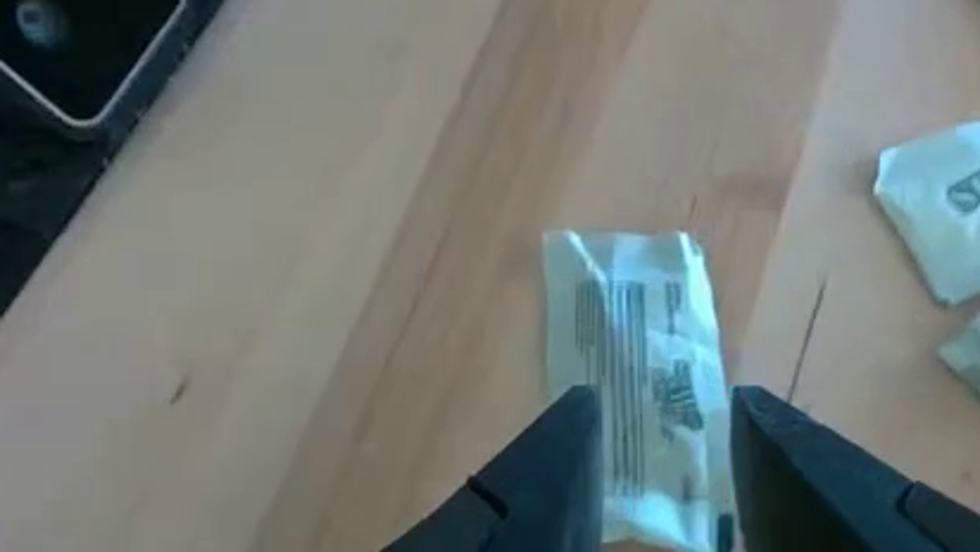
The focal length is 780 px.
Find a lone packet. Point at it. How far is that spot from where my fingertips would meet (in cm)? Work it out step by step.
Where the fingertips would meet: at (683, 427), depth ≈ 10.9 cm
Lone packet: at (633, 386), depth ≈ 14.1 cm
Forward = object depth − fingertip depth = 14.1 − 10.9 = 3.2 cm
Right of the fingertips ≈ -0.6 cm
Down from the fingertips ≈ -0.2 cm
Straight-line distance = √(forward² + right² + down²) = √(3.2² + (-0.6)² + (-0.2)²) = 3.3 cm
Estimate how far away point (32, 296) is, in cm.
15.3
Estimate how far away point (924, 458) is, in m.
0.14
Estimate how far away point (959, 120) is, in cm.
16.6
